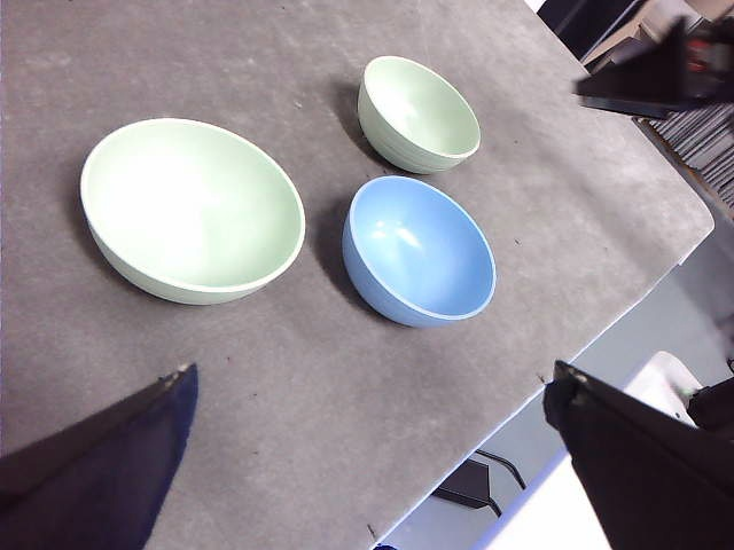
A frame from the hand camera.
Determine whether the blue bowl at x=420, y=249 or the spot at x=671, y=109 is closer to the camera. Reply in plain English.
Answer:
The spot at x=671, y=109 is in front.
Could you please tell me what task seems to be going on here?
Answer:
Possibly picking up or arranging bowls.
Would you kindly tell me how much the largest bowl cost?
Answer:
Sorry, I can't tell its price from a photo.
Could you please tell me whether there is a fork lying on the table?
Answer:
No, there isn't.
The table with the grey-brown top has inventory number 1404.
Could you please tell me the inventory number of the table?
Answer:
The table's inventory number is 1404.
